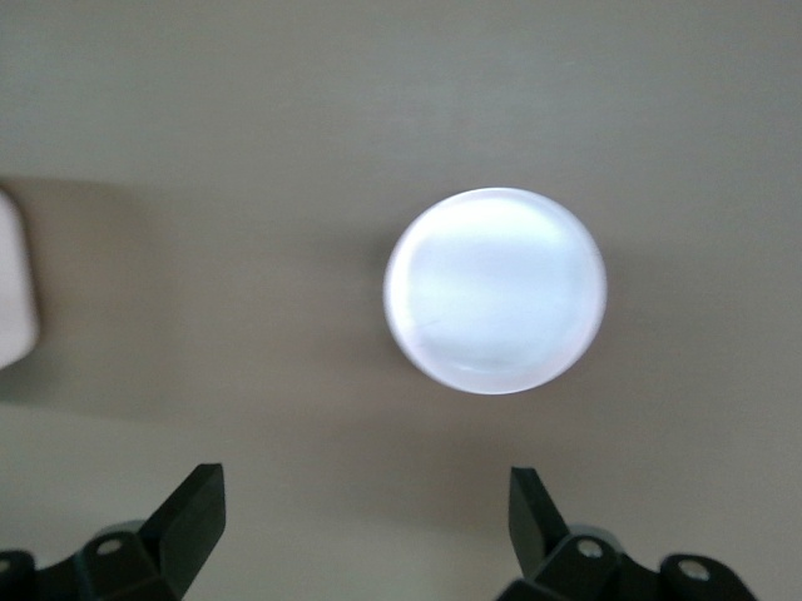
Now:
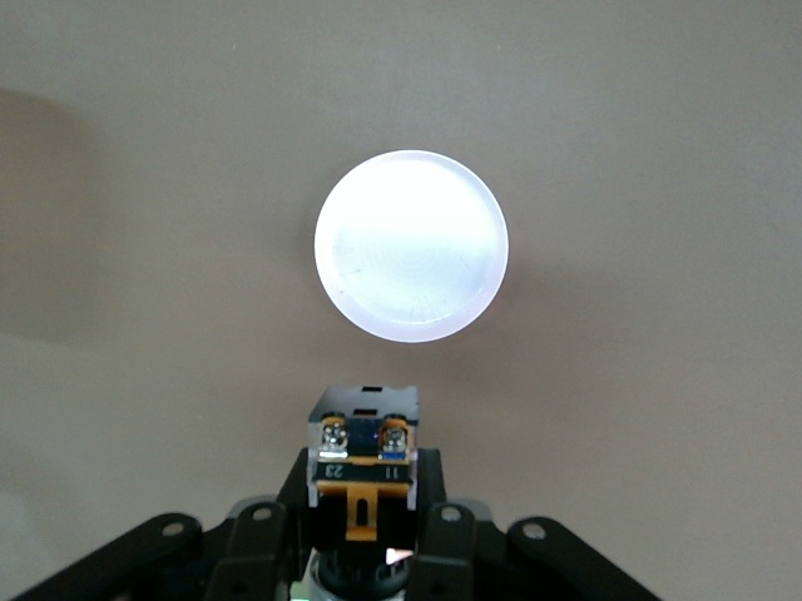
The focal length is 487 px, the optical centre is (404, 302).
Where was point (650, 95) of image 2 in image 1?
[755, 90]
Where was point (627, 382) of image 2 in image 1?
[756, 416]
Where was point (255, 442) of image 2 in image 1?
[342, 508]
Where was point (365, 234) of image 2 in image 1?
[440, 283]
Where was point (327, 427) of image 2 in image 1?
moved
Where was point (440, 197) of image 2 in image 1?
[519, 234]
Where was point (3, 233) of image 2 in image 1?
[79, 318]
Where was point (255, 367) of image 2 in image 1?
[335, 431]
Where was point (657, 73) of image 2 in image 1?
[761, 63]
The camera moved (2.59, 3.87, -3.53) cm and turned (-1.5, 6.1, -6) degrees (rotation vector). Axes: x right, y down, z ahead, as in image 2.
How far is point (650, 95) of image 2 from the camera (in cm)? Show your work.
In image 1: (755, 90)
Lens distortion: small
Corrected for the turn = (755, 90) rotated by (1.5, -6.1, 6) degrees = (704, 123)
Shift in x = 704 - 650 = 54 px
Pixels from centre = 704 - 404 = 300 px
Depth = (focal length * move right - pixels from centre * move ahead) / shift = (487 * 2.59 - 300 * (-3.53)) / 54 = (1261.33 - (-1059)) / 54 = 2320.33 / 54 = 43.0 cm
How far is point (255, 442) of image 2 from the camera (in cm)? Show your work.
In image 1: (342, 508)
Lens distortion: small
Corrected for the turn = (342, 508) rotated by (1.5, -6.1, 6) degrees = (268, 487)
Shift in y = 487 - 442 = 45 px
Pixels from centre = 487 - 302 = 185 px
Depth = (focal length * move down - pixels from centre * move ahead) / shift = (487 * 3.87 - 185 * (-3.53)) / 45 = (1884.69 - (-653.05)) / 45 = 2537.74 / 45 = 56.4 cm
